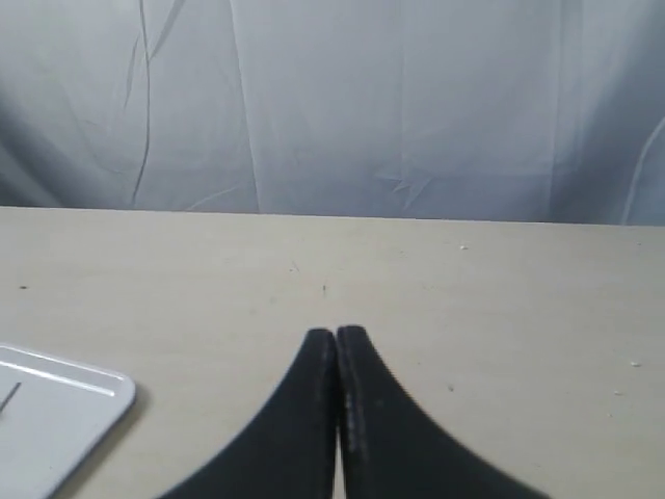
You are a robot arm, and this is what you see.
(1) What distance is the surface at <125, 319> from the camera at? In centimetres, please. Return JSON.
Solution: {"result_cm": 52.5}
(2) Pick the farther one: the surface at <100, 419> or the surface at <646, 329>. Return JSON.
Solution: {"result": "surface at <646, 329>"}
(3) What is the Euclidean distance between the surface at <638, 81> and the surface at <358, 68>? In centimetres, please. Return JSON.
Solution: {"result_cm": 39.0}
